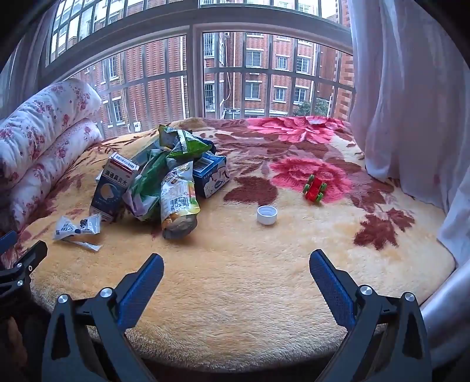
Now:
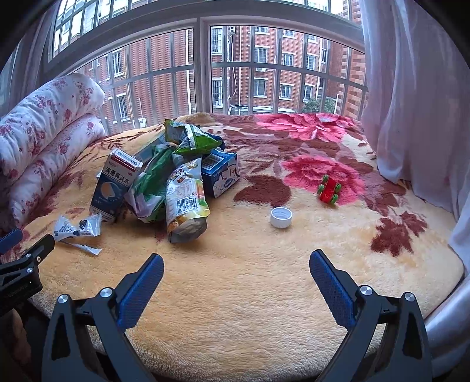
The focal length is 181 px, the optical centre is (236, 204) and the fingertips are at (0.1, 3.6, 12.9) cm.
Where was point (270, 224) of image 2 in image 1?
[256, 221]
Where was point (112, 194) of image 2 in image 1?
[111, 195]
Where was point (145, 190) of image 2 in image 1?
[142, 191]
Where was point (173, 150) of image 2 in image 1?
[166, 154]
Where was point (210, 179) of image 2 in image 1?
[201, 181]
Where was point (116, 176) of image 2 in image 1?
[114, 178]
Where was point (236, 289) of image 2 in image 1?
[223, 278]
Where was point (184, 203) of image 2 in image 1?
[177, 202]
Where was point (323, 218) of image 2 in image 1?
[308, 215]
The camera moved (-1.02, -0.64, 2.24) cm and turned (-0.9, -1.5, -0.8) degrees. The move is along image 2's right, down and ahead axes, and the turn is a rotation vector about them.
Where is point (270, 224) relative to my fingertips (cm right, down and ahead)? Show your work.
Match in image 1: (256, 221)
Lens distortion: small
With the camera's turn undone = (256, 221) rotated by (0.9, 1.5, 0.8) degrees = (261, 218)
Parallax in x = 261 - 270 = -9 px, too small to triangulate
Depth by eye ≈ 26.6 cm
Right of the camera = (x - centre x) · depth / focal length = (270 - 236) · 26.6 / 181 = 5.0 cm
Down from the camera = (y - centre y) · depth / focal length = (224 - 204) · 26.6 / 181 = 2.9 cm
From the fingertips = (right, down, depth) - fingertips = (5.0, 2.9, 26.6) - (0.1, 3.6, 12.9) = (4.9, -0.7, 13.7) cm
Between the fingers? no
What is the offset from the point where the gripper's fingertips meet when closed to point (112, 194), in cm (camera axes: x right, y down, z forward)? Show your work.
Match in image 1: (111, 195)
Lens distortion: too large to triangulate
Depth by eye ≈ 22.5 cm
Right of the camera ≈ -18.6 cm
Down from the camera ≈ -1.6 cm
From the fingertips = (right, down, depth) - fingertips = (-18.6, -1.6, 22.5) - (0.1, 3.6, 12.9) = (-18.7, -5.2, 9.6) cm
Between the fingers? no
